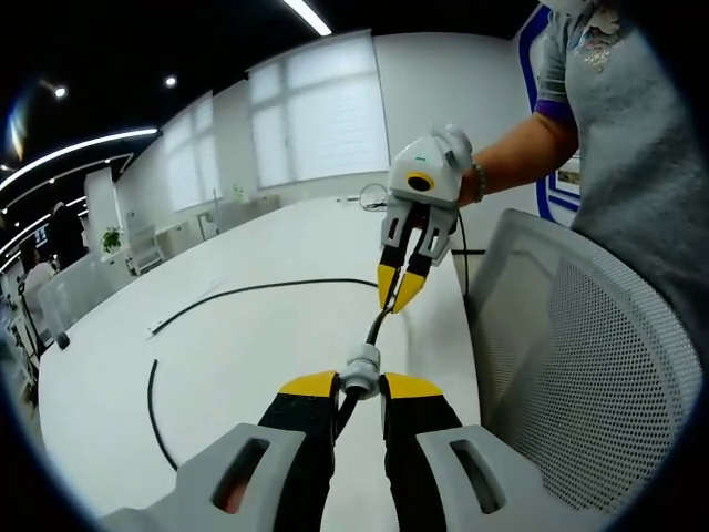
> Between the gland seen at [360, 371] and the surface at [224, 155], how much farther out is the latter? Tell me briefly.
That's about 2482 mm.
> Find the real distance, not the image one, between the surface at [226, 422] and the surface at [283, 184]. Tell me briefly.
2756 mm or so.
> For this image, is the surface at [346, 406] less than 48 mm away from the camera?
No
> Which is the closer of the two, the surface at [491, 295] or the surface at [283, 184]? Tell me briefly.
The surface at [491, 295] is closer to the camera.
> How far back is the surface at [199, 152] relative to the surface at [322, 336], as seen by the camera? Tell me briefly.
2325 mm more distance.
